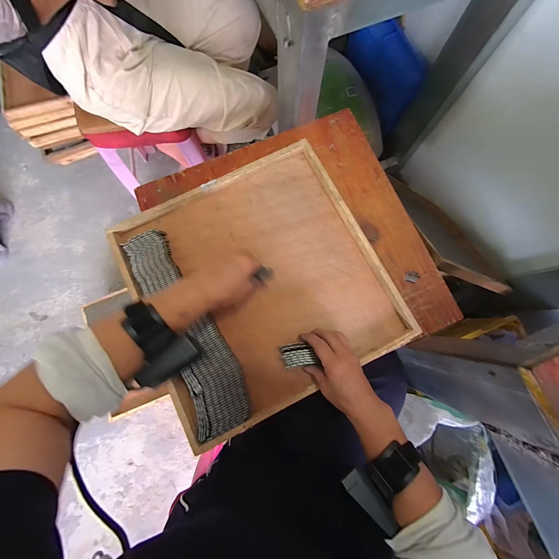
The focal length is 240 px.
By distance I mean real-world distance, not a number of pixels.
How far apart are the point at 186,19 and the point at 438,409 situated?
1.057m

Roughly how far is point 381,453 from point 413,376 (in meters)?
0.220

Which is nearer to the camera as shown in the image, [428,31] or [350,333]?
[350,333]

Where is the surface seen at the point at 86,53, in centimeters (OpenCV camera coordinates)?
(-37.2, -43.4, 46.7)

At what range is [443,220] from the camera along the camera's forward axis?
873 mm

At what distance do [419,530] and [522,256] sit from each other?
2.505 feet

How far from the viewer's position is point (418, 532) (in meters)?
0.253

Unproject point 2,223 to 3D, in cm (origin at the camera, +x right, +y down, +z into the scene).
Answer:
(-117.4, -23.7, 102.9)

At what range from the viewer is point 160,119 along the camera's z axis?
0.593 meters

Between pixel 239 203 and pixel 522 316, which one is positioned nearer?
pixel 239 203

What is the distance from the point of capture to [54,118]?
0.939 meters

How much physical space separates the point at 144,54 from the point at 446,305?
820 millimetres

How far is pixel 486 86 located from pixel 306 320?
77.7 cm

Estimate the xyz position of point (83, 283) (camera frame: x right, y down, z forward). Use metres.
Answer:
(-0.801, 0.016, 0.992)

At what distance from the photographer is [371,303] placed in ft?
1.396

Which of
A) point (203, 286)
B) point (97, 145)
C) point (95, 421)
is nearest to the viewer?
point (203, 286)

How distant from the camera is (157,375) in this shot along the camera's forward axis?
0.879 feet

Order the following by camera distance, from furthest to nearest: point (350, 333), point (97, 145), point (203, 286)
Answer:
point (97, 145) → point (350, 333) → point (203, 286)

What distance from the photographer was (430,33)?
69.7 centimetres

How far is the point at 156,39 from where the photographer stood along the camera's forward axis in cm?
56.7

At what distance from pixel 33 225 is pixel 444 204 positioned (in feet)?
5.559

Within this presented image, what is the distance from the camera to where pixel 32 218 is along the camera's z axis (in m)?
1.075

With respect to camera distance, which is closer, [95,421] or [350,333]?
[350,333]
